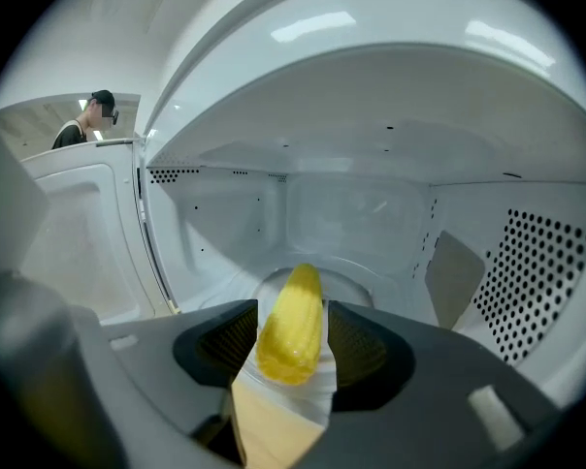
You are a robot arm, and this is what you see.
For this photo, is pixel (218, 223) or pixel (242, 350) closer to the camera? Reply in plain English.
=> Closer: pixel (242, 350)
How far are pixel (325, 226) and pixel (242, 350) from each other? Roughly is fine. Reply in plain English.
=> I get 0.26 m.
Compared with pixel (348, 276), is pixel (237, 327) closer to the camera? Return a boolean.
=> True
